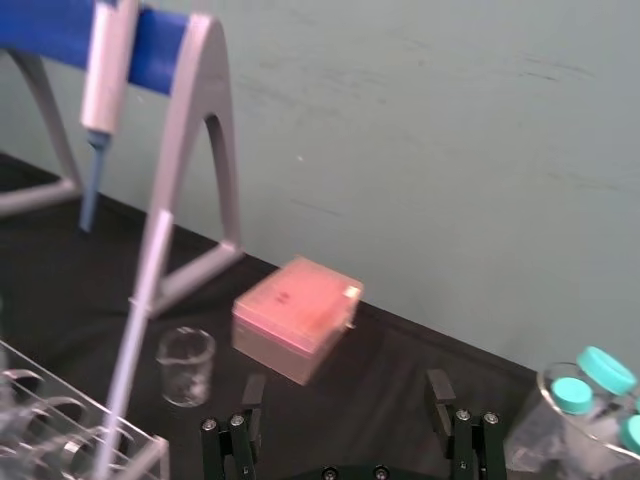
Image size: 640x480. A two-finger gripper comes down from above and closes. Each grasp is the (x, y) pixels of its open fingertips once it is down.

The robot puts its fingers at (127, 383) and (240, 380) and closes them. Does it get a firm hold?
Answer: Yes

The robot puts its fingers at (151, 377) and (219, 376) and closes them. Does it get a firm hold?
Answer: Yes

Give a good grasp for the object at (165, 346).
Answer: [[146, 374], [225, 369]]

